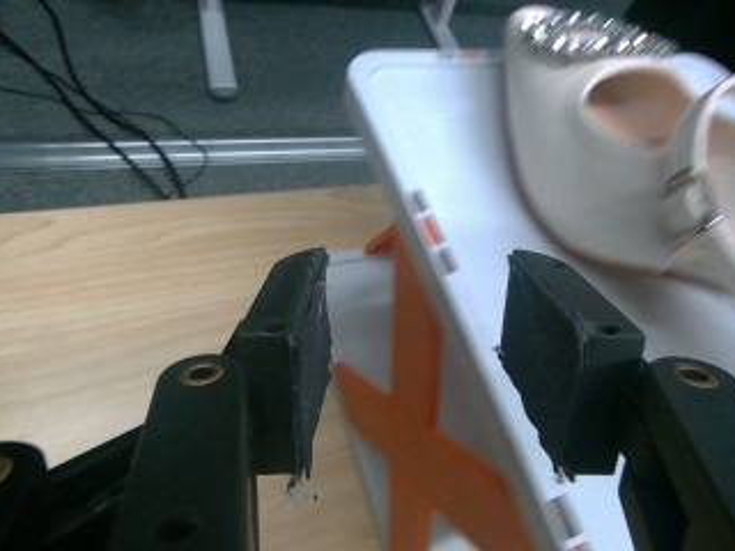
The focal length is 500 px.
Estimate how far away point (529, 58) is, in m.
0.20
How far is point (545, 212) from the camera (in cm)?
18.4
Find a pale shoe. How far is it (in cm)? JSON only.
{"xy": [667, 189], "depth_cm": 13.6}
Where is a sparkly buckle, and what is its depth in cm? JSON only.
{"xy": [573, 37], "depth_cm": 19.6}
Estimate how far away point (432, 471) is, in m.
0.21
